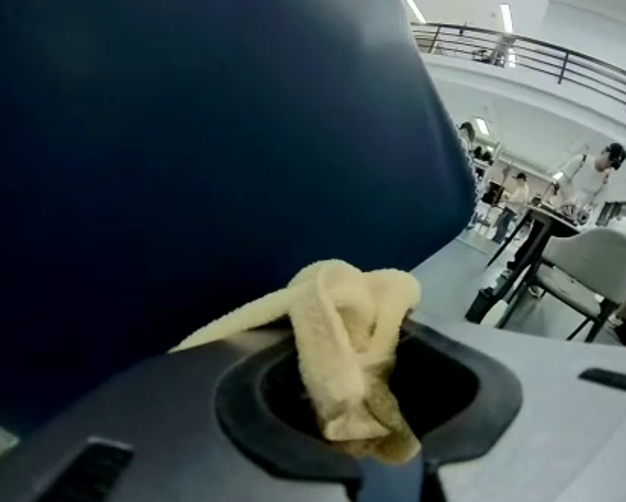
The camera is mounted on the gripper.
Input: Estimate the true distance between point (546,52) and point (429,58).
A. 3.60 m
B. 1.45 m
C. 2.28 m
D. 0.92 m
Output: C.
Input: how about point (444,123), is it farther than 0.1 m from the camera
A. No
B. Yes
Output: B.
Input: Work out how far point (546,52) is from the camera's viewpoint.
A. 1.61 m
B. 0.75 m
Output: A.
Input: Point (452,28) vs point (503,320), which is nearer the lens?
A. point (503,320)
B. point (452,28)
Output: A.
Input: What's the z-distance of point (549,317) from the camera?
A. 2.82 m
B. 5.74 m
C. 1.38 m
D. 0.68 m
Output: C.
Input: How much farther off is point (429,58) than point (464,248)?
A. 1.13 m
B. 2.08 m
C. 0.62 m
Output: C.
